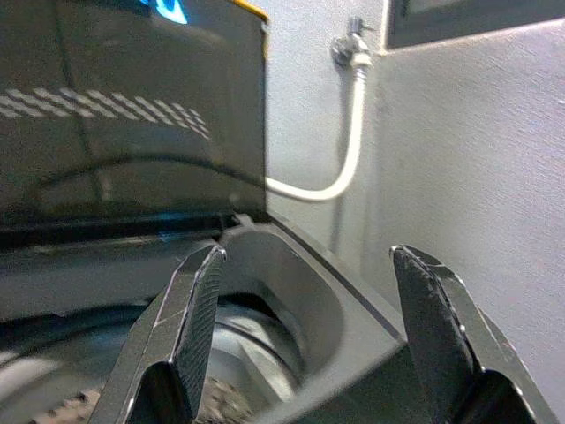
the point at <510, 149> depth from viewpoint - 57.1 cm
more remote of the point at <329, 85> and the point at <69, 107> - The point at <329, 85>
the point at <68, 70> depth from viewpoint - 33.0 cm
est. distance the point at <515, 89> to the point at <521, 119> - 4.9 cm
